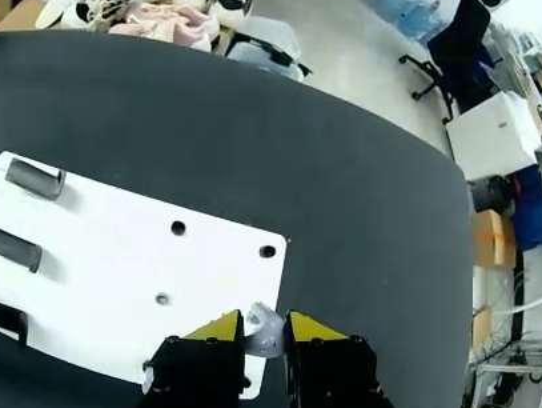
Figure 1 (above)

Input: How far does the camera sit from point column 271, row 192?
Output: It's roughly 0.279 m from the lens.
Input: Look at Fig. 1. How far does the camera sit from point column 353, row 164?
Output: 0.333 m from the camera.
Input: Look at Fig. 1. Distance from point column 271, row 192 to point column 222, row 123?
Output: Estimated: 0.088 m.
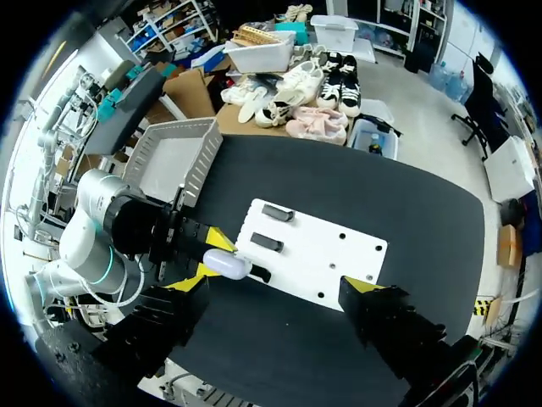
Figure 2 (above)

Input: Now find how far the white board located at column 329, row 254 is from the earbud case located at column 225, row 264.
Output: 0.221 m
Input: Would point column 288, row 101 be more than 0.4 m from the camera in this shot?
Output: yep
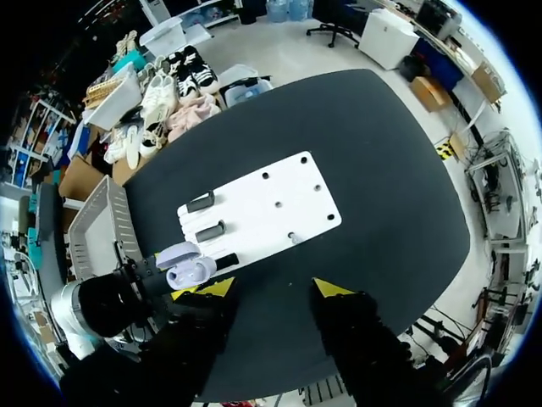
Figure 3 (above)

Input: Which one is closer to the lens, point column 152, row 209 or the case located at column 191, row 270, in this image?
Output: The closer one is the case located at column 191, row 270.
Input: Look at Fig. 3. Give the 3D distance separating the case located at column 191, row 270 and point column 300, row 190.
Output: approx 0.243 m
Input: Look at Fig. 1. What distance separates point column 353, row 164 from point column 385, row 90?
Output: Around 1.679 m.
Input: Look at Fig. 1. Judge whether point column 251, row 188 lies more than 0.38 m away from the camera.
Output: nope
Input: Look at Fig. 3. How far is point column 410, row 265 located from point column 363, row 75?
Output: Somewhere around 0.541 m.
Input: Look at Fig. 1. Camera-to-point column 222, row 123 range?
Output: Roughly 0.278 m.
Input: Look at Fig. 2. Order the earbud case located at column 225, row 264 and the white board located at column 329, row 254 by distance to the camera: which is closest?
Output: The earbud case is closer to the camera.
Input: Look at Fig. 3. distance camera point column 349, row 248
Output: I'd say 0.322 m.
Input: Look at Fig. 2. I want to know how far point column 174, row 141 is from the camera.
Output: I'd say 0.523 m.
